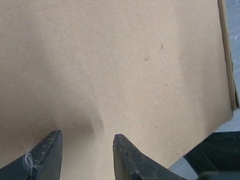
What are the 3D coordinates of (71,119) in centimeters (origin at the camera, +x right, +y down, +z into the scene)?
(-3.1, 1.9, 15.7)

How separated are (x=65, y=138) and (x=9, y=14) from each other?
8.0cm

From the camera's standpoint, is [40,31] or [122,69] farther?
[122,69]

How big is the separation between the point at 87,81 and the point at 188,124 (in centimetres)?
10.8

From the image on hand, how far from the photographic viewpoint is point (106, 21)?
0.167m

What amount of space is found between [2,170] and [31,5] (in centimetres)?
9.5

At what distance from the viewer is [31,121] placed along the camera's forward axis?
0.141m

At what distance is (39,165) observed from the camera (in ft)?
0.290

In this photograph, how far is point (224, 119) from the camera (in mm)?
253

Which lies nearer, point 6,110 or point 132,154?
point 132,154

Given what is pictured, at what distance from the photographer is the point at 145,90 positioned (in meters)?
0.192

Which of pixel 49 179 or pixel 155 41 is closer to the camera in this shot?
pixel 49 179

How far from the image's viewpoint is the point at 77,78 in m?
0.158

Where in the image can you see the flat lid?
(76, 49)

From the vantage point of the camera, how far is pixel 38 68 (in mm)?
142

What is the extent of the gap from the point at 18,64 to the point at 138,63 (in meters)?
0.087

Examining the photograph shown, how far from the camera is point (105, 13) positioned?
6.55 inches

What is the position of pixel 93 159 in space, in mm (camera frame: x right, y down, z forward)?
(-19, 48, 168)
